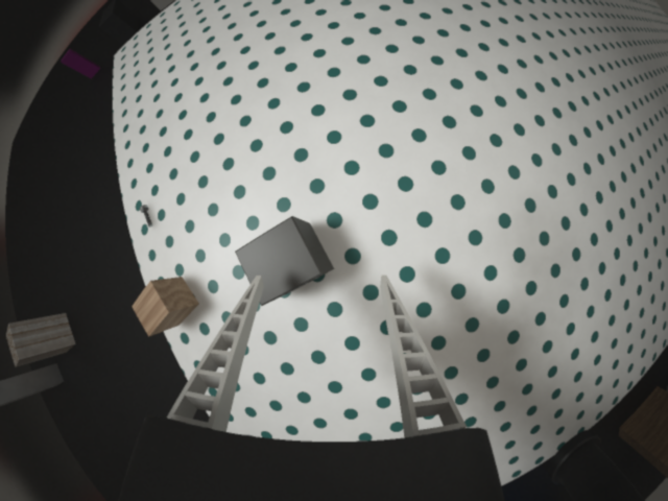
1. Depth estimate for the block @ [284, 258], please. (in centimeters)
about 18.4 centimeters
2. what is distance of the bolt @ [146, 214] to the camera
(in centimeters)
about 26.1 centimeters
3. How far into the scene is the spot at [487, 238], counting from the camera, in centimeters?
about 21.1 centimeters
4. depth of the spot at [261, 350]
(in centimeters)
about 24.4 centimeters
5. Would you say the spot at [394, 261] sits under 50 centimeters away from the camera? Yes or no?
yes
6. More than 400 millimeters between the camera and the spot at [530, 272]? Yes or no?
no
